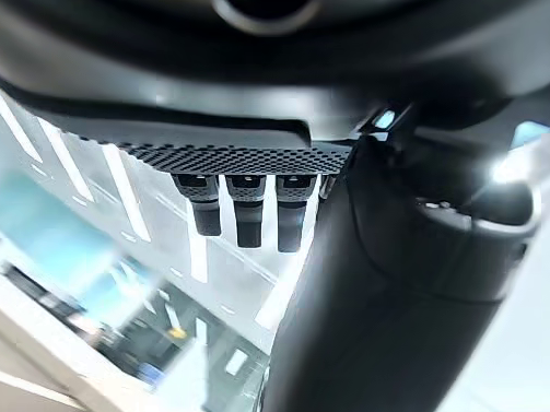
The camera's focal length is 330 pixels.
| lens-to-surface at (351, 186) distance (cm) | 6.1 |
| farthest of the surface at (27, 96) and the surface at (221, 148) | surface at (221, 148) |
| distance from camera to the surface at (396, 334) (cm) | 6.2 |
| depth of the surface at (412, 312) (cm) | 5.9 |
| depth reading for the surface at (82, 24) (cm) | 4.4 |
